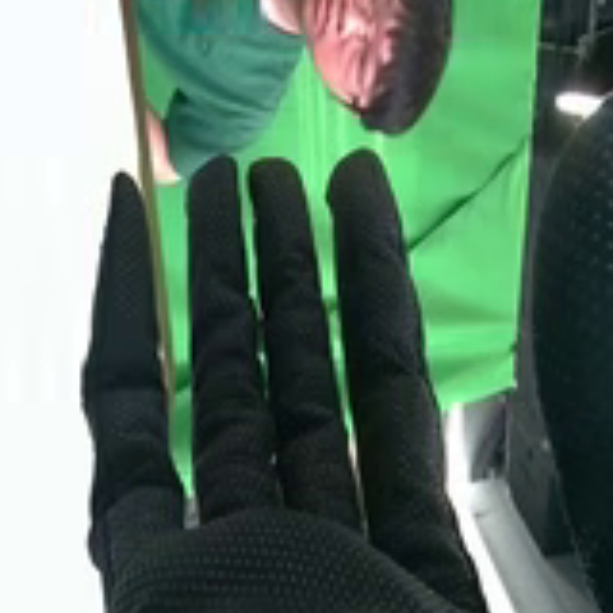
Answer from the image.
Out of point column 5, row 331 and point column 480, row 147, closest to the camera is point column 5, row 331.
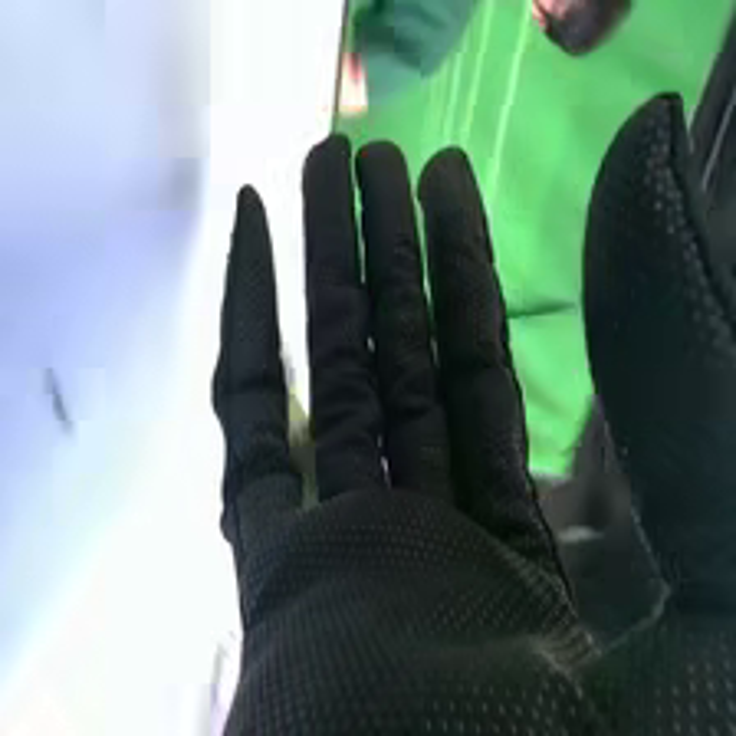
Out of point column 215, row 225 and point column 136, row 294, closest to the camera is point column 136, row 294.
